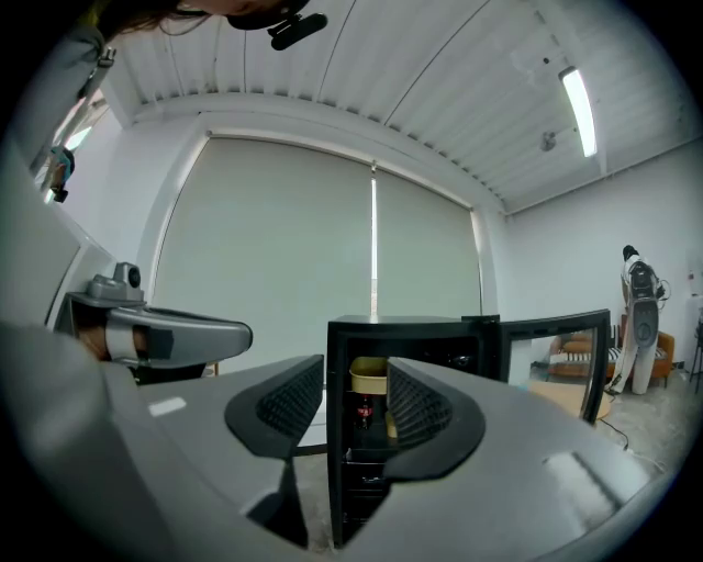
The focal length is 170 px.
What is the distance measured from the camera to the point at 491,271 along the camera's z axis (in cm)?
186.1

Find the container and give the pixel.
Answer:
(368, 375)

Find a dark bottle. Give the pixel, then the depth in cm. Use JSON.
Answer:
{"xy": [364, 413], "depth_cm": 50.1}

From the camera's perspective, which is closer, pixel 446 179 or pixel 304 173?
pixel 304 173

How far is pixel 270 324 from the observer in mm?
1066

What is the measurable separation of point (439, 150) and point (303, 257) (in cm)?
201.5

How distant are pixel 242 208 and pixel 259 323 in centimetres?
87.9

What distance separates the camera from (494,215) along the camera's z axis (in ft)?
6.892

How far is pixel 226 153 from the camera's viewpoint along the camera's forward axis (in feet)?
3.472

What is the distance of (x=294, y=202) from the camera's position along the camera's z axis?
1.236 m

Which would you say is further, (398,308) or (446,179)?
(446,179)

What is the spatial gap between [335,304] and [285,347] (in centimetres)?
48.7

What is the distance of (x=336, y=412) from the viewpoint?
12.02 inches

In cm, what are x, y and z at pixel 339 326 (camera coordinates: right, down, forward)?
(-2.9, 10.5, 34.3)

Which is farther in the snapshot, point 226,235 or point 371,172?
point 371,172

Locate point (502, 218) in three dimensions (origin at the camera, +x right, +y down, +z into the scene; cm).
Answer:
(258.7, -101.4, 221.1)

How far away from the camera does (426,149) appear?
155.7 centimetres

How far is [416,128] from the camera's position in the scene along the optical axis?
134.7 centimetres

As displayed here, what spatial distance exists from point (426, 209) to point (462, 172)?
2.887 ft
